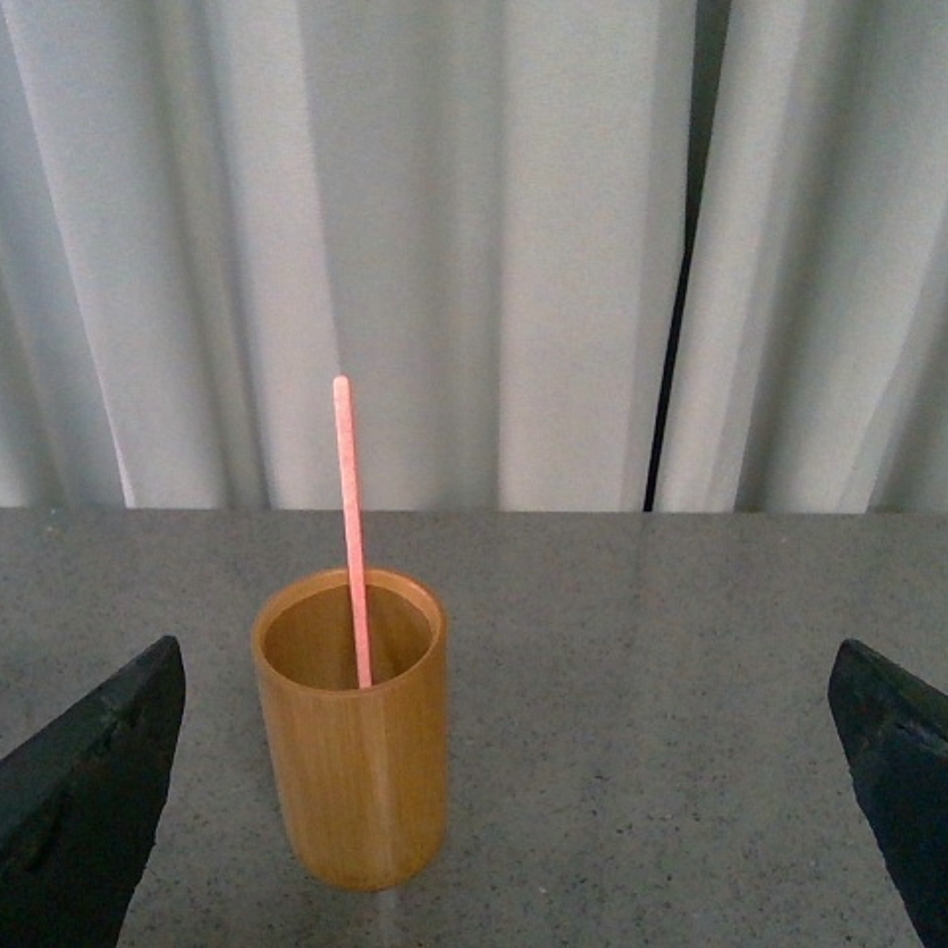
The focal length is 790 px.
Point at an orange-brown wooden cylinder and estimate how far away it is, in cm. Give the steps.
Location: (352, 761)
Endpoints: (267, 729), (445, 729)
Size in the image = 445 - 267 = 178 px
True size ≈ 7.6 cm
Distance = focal length × true size / size in the image = 790 × 7.6 / 178 = 33.7 cm
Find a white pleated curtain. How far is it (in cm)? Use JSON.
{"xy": [488, 237], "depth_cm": 56.8}
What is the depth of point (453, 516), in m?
0.642
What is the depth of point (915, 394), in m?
0.614
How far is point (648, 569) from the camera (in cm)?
57.7
